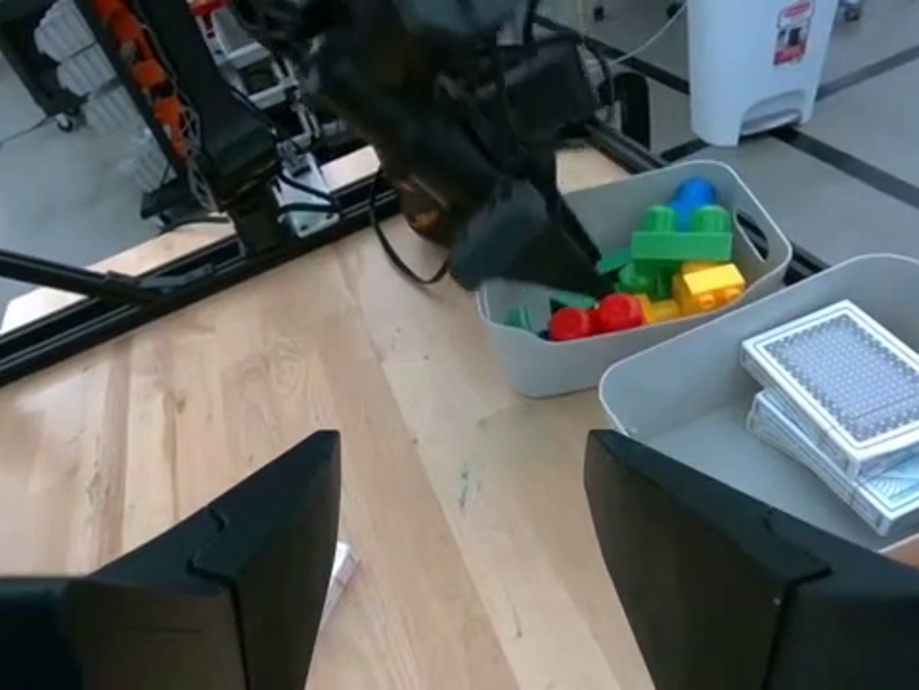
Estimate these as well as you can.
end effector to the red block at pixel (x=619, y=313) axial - 291 mm
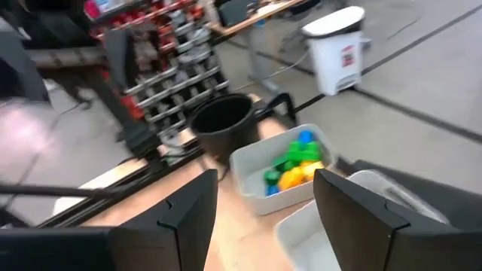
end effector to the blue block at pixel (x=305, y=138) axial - 389 mm
